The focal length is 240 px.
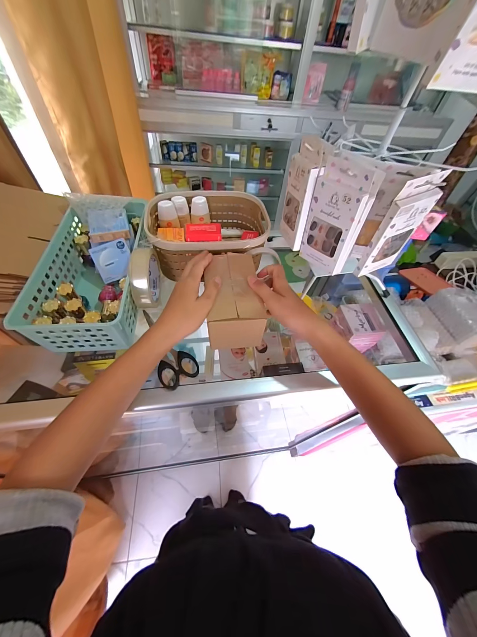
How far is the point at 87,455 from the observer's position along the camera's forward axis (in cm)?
25.0

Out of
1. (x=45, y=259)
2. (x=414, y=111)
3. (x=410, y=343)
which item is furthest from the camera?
(x=414, y=111)

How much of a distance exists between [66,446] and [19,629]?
0.12 m

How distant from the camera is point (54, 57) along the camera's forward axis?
0.62 meters

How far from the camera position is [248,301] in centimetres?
32.9

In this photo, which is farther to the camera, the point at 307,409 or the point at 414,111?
the point at 414,111

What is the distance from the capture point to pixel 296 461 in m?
1.17

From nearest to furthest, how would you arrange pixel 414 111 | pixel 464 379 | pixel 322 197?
pixel 322 197 → pixel 464 379 → pixel 414 111

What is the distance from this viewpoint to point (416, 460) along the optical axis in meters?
0.26

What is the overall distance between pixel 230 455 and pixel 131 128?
5.427 ft

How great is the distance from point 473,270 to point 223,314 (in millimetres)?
986

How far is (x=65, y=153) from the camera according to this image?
77.8 cm

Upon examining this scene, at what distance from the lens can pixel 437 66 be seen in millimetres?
194

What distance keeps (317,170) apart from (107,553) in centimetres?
138.0

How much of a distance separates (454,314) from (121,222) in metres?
0.80

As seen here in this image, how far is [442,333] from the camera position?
611 millimetres

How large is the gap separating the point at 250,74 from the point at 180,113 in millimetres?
442

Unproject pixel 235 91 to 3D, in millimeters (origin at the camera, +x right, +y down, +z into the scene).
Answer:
(-20, -1312, 1360)

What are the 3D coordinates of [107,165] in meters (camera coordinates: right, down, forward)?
(-0.496, -0.579, 0.893)

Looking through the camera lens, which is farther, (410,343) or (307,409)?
(307,409)

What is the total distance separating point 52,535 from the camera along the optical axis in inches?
8.19

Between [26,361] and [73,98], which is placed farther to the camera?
[73,98]

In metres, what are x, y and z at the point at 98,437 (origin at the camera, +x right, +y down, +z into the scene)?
(-0.154, 0.131, 0.260)
